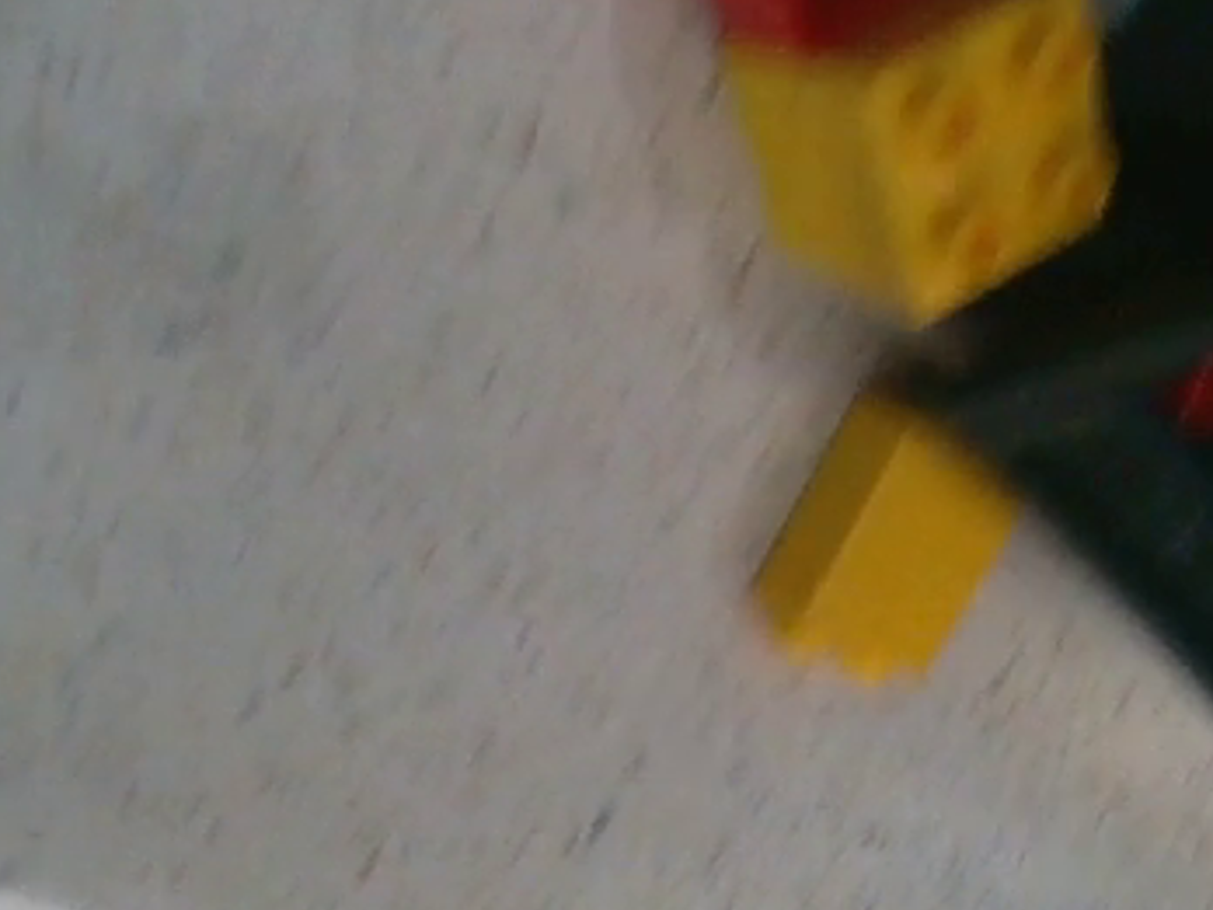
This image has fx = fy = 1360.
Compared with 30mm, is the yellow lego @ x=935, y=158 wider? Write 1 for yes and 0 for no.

1

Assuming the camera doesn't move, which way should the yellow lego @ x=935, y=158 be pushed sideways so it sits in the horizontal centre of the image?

Left

